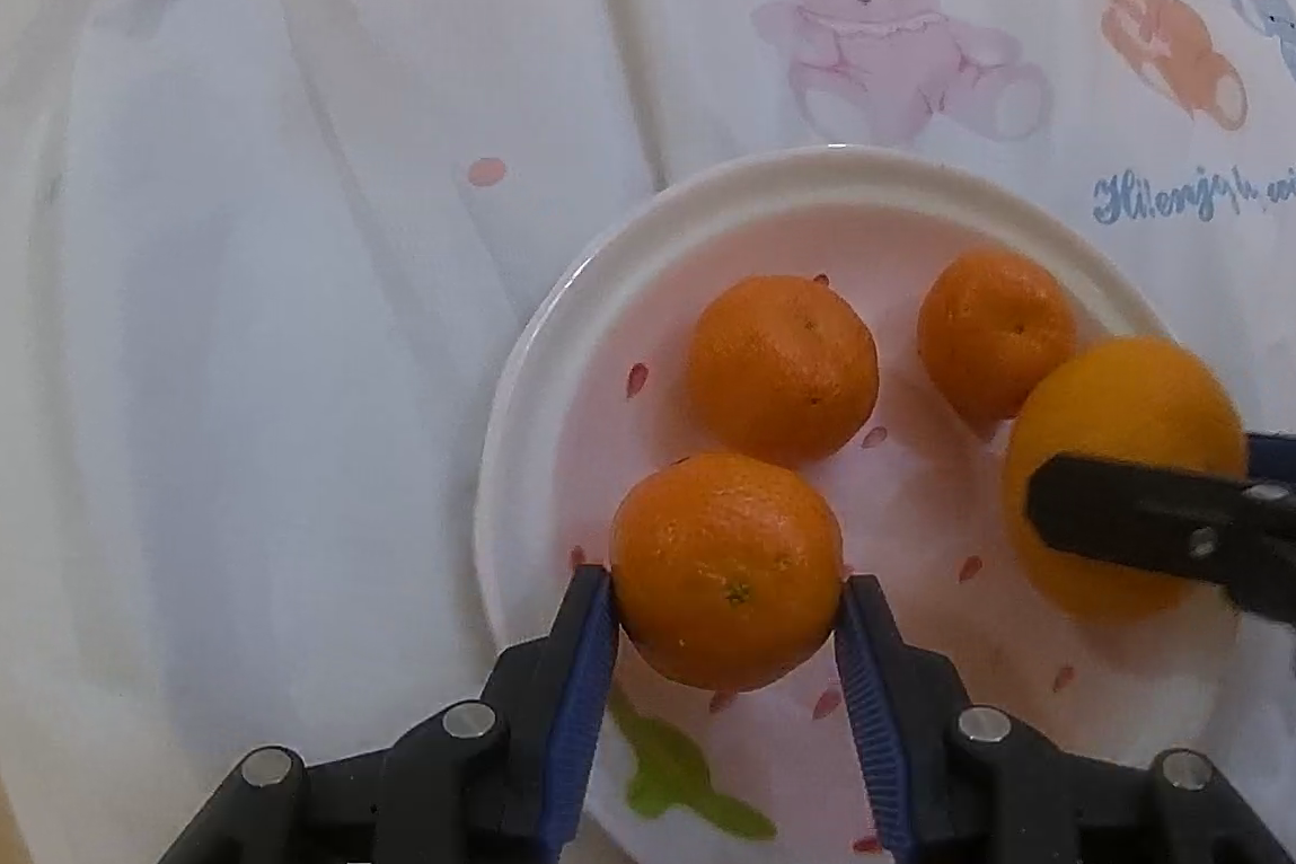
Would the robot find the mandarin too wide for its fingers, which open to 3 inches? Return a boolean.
False
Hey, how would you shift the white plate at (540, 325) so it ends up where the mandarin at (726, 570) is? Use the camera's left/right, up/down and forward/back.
Right by 1.6 inches, down by 1.7 inches and back by 1.6 inches.
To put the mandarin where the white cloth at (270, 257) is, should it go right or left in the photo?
Left.
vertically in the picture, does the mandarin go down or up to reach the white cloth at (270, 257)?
Up.
